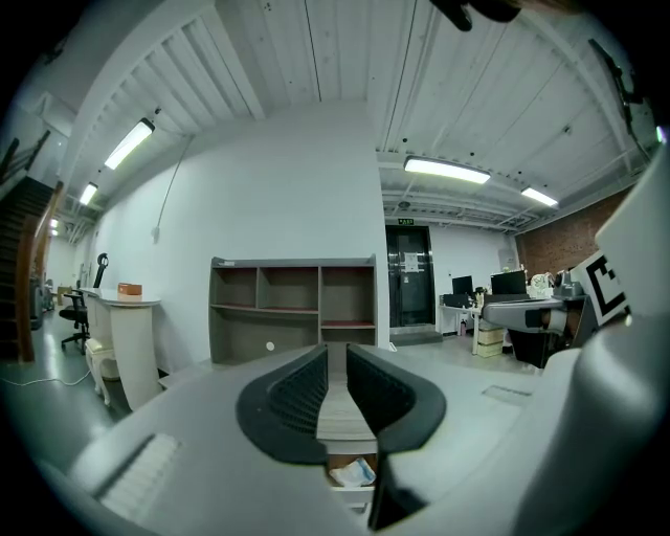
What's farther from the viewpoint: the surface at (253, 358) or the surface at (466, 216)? the surface at (466, 216)
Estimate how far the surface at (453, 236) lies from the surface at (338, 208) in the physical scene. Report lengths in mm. approx. 3977 mm
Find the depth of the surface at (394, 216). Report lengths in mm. approx. 3216 mm
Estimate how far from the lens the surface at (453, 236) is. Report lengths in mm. approx. 3444 mm
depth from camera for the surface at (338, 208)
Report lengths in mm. approx. 886 mm
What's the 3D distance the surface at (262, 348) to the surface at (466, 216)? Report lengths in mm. approx. 4691 mm
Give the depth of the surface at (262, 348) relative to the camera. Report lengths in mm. approx. 782 mm
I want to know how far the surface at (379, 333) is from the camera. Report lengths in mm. approx. 768 mm
